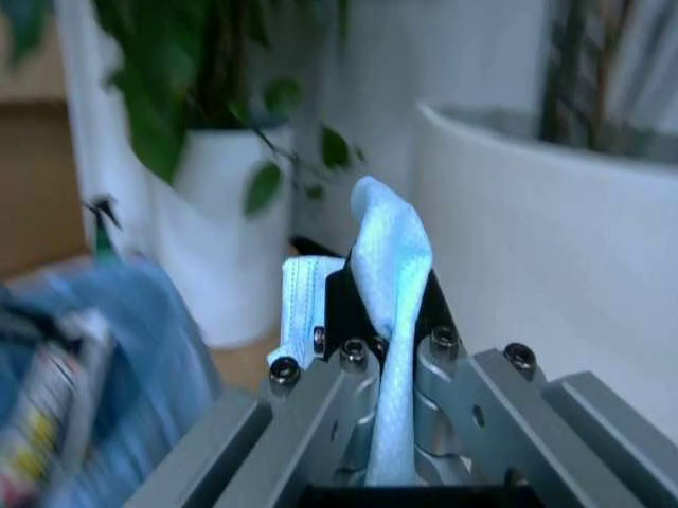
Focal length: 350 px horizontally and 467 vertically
[request] Estimate how far from the lens the pale teal mask at pixel [387, 285] is. [m]
[reply] The depth is 0.111 m.
[request] Depth of the surface at [391, 118] from the viewer? [m]
[reply] I'd say 0.973 m.
[request] Depth of the surface at [315, 121] from the viewer? [m]
[reply] Depth: 1.133 m.
[request] What's the distance from my viewpoint to the surface at [231, 77]? [m]
[reply] Maybe 0.790 m.
[request] I want to know how far the surface at [60, 159] is from the camera. [m]
[reply] It's roughly 1.061 m from the lens.
